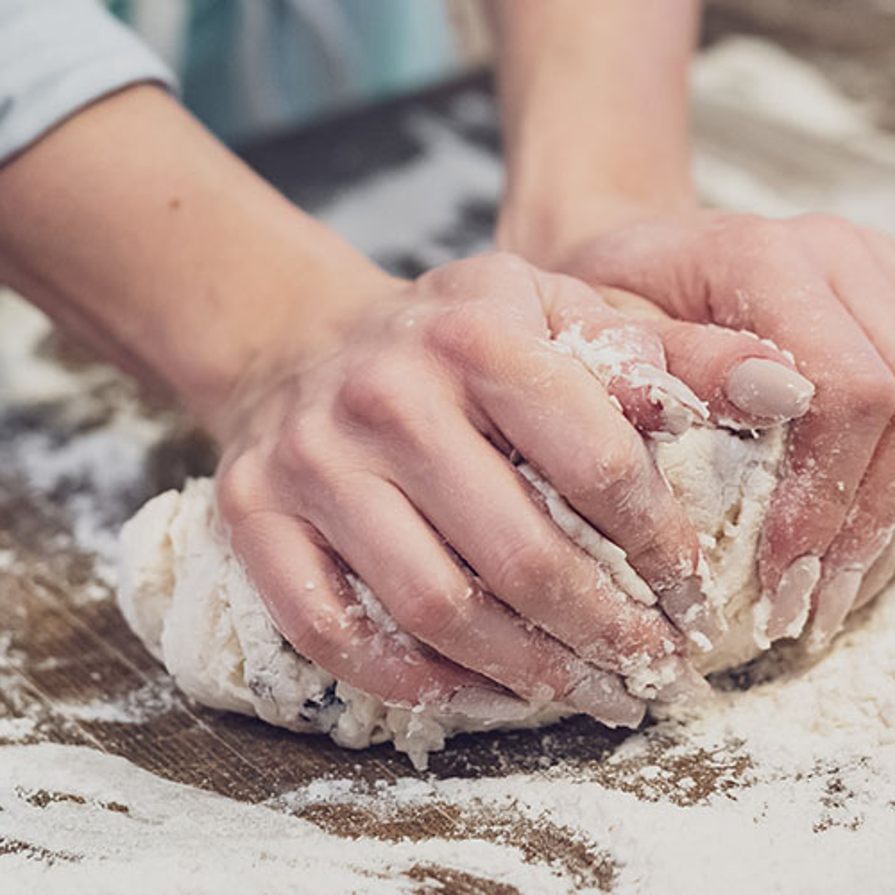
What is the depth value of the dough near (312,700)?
0.667 metres.

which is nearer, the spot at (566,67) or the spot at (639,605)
The spot at (639,605).

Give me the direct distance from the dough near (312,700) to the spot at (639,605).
0.114 metres.

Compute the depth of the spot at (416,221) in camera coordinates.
0.996 metres.

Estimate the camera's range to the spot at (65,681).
0.715 metres.

